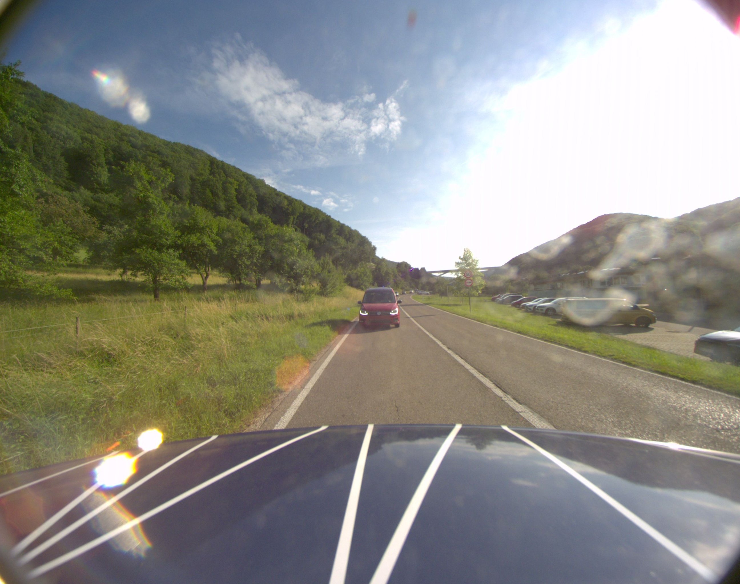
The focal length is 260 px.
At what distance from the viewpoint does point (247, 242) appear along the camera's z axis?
2305 centimetres

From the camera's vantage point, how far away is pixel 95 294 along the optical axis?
57.5 feet

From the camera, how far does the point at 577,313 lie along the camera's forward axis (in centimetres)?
1785

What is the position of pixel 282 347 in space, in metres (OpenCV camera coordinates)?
(-2.40, 1.42, 7.03)

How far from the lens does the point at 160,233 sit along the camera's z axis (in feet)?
51.6

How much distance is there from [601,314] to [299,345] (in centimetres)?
2007

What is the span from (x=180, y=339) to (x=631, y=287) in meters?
53.6

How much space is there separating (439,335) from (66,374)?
963 centimetres

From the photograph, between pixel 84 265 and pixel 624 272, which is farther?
pixel 624 272

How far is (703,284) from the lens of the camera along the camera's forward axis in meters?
20.5

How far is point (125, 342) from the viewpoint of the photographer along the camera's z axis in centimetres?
697

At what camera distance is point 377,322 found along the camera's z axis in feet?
34.8

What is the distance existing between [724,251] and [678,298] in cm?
463

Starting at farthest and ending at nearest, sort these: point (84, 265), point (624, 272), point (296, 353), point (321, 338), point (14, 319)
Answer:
point (624, 272) > point (84, 265) > point (14, 319) > point (321, 338) > point (296, 353)

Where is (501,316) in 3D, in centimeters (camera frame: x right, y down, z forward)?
(917, 153, 1839)

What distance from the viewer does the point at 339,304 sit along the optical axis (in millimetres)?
23478

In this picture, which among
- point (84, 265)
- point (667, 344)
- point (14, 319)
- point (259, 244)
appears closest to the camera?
point (14, 319)

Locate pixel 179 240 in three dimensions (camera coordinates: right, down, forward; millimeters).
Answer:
(-14093, -3968, 19074)

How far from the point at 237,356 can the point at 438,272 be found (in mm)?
62948

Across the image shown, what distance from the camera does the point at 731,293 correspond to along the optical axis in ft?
62.0

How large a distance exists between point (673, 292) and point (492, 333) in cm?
2731

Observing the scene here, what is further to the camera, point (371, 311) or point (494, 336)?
point (371, 311)

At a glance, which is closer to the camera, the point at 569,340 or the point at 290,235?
the point at 569,340
